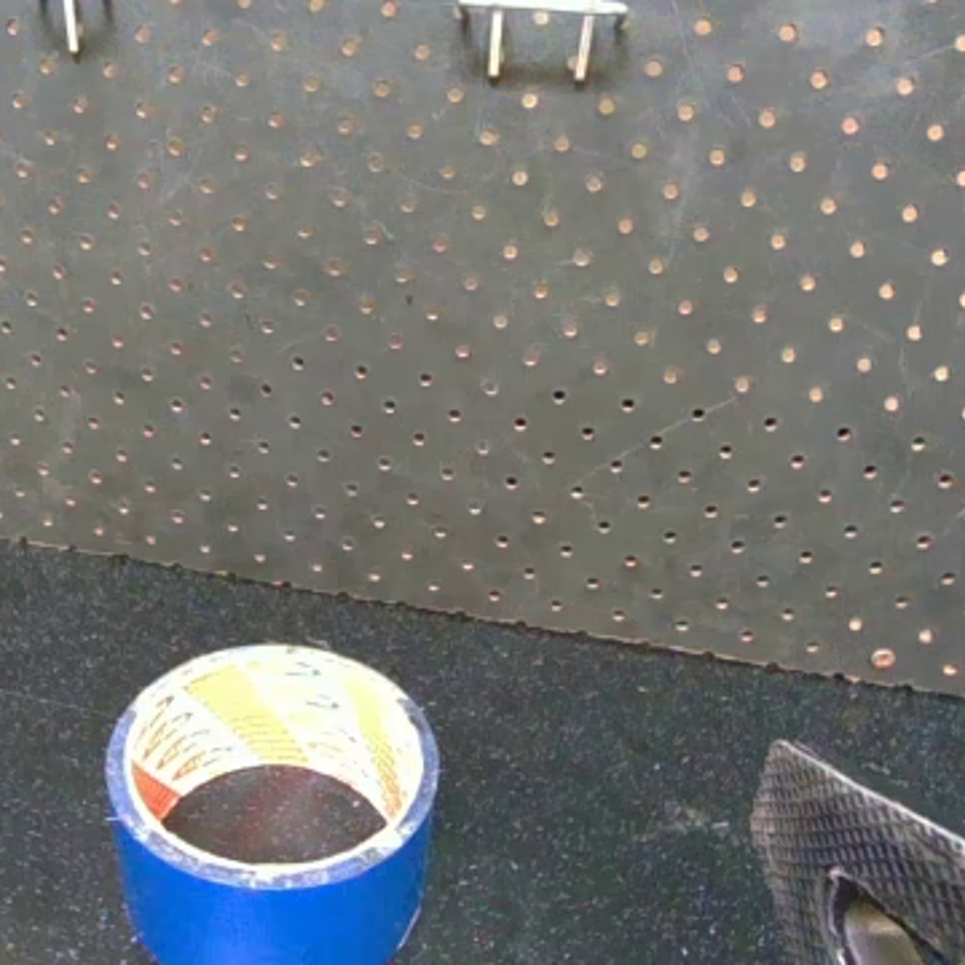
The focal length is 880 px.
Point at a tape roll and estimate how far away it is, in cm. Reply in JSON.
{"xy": [272, 709], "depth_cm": 28.5}
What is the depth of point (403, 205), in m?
0.318
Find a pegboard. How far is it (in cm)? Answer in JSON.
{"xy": [690, 352], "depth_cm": 31.6}
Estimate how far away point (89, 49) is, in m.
0.322
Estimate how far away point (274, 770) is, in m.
0.302
